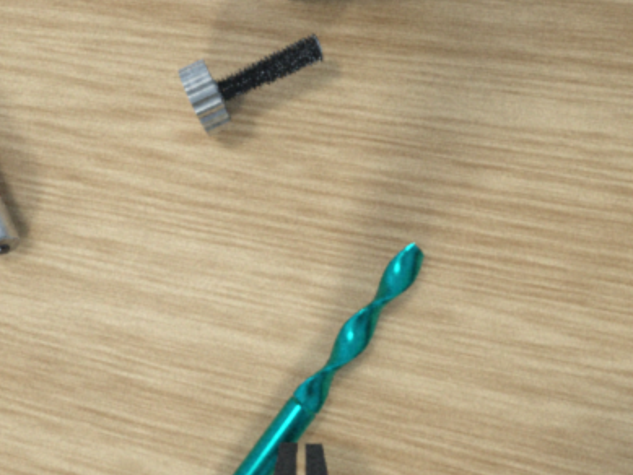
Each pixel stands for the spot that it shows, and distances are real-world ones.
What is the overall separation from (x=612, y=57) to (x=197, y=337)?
0.444 ft

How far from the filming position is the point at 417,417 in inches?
5.00

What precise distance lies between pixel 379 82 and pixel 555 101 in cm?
4.7

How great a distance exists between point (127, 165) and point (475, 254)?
0.101 meters

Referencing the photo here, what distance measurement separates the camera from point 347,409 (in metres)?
0.129

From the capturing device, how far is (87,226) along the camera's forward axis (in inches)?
5.70

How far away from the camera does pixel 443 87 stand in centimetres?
14.7

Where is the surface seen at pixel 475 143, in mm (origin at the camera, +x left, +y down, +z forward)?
(-43, -25, 142)

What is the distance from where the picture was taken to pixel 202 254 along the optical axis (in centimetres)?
14.1

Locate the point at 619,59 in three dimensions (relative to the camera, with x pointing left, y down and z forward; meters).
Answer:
(-0.082, -0.048, 0.145)

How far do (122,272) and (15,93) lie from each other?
0.069 metres

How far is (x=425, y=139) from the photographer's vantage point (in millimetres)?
144

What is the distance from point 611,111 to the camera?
0.465 feet

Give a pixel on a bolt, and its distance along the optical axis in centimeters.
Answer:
[235,85], 13.8 centimeters

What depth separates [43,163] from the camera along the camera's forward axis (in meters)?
0.151
